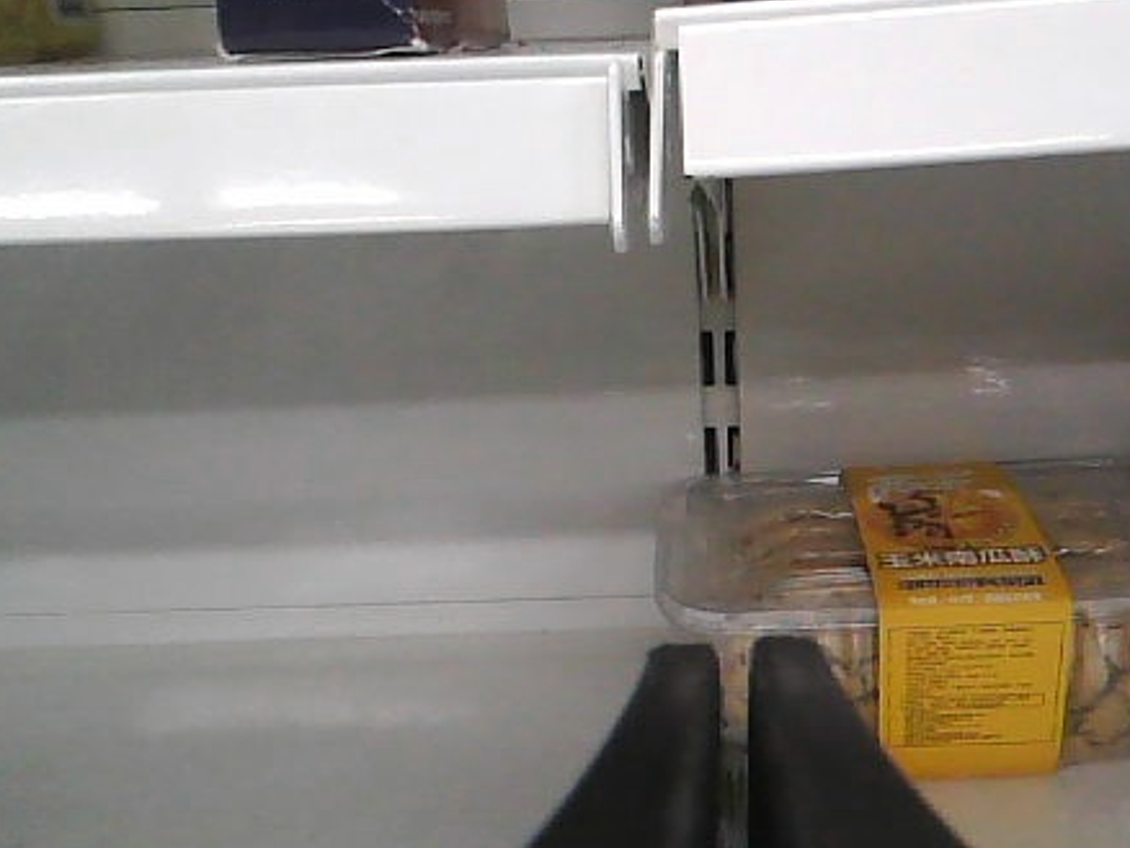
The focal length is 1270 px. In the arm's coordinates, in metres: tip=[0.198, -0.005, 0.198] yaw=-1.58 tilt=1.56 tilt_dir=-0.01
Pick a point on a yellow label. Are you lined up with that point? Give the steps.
Yellow label: at (948, 614)
Spot straight below the gripper: below the picture
Offset right in the picture ≈ 0.078 m
Offset up in the picture ≈ 0.314 m
Picture right, in the arm's axes = (cos(yaw), sin(yaw)) = (cos(-1.58), sin(-1.58)) = (-0.009, -1.000)
Picture up, in the arm's axes = (-sin(yaw), cos(yaw)) = (1.000, -0.009)
Move = offset right · picture right + offset up · picture up = 0.078 · (-0.009, -1.000) + 0.314 · (1.000, -0.009) = (0.313, -0.081) m
Goal = tip + move = (0.198, -0.005) + (0.313, -0.081) = (0.511, -0.086) m
Distance to move = √(0.313² + (-0.081)²) = 0.323 m
Lined up (within 0.02 m)? 0.323 ≥ 0.02, so no
